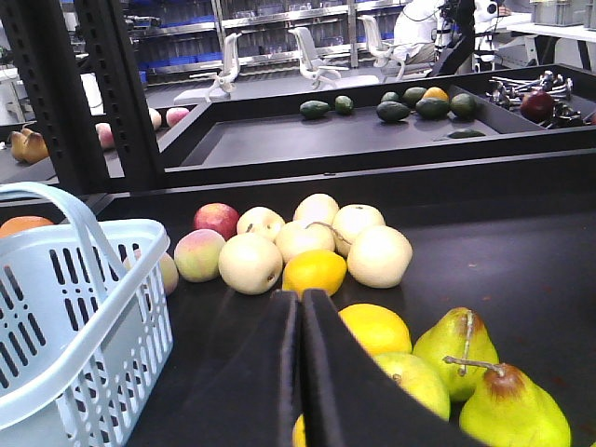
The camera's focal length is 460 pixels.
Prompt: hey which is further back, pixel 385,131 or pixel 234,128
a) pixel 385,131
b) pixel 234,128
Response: b

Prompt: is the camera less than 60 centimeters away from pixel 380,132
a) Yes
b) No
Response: b

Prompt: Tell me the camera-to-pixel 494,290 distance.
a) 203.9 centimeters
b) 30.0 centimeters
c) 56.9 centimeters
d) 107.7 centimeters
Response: c

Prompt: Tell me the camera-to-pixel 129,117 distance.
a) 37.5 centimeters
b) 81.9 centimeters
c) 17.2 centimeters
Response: b

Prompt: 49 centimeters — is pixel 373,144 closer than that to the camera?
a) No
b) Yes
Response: a

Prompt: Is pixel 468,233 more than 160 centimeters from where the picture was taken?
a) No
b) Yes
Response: a

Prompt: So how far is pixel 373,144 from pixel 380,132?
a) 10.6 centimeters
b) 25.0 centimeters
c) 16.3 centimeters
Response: a

